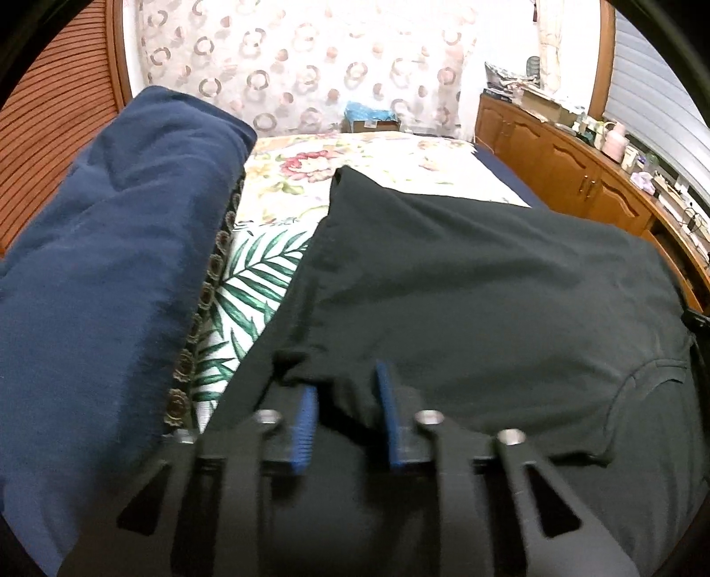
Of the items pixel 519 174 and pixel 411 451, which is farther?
pixel 519 174

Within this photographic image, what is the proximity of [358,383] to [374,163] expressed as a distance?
88.7 cm

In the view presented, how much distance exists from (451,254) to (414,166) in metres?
0.823

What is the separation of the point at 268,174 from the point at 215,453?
0.859 meters

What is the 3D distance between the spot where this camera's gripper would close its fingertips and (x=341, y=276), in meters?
0.047

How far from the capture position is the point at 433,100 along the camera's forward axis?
138.8 cm

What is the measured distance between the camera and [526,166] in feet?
4.045

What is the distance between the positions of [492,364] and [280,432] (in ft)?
0.304

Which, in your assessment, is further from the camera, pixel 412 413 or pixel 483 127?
pixel 483 127

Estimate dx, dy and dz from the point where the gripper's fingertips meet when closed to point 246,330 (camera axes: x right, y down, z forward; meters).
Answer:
(-0.054, -0.019, 0.008)

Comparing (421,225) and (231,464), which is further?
(421,225)

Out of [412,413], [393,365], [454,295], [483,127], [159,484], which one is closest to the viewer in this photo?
[159,484]

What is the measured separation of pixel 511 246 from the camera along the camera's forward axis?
153 millimetres

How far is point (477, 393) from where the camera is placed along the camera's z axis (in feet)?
0.330

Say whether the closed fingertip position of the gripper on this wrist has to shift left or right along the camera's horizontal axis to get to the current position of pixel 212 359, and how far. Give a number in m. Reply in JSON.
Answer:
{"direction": "left", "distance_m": 0.069}

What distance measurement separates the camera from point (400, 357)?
112 millimetres

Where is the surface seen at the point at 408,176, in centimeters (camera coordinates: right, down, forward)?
(18.1, -38.1, 77.4)

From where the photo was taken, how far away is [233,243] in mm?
182

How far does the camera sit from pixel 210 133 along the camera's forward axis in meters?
0.116

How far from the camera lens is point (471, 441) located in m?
0.063

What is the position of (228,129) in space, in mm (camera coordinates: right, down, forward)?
(-75, -106, 134)

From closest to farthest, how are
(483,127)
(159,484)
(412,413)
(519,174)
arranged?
(159,484)
(412,413)
(519,174)
(483,127)

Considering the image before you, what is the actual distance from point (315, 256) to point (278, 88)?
67.35 inches

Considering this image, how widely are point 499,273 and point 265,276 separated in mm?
140

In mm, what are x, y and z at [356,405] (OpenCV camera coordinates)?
(2, 38, 93)

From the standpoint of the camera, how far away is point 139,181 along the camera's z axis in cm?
8.2

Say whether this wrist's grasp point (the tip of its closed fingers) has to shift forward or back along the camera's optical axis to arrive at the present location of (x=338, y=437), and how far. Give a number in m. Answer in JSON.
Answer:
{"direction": "back", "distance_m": 0.041}
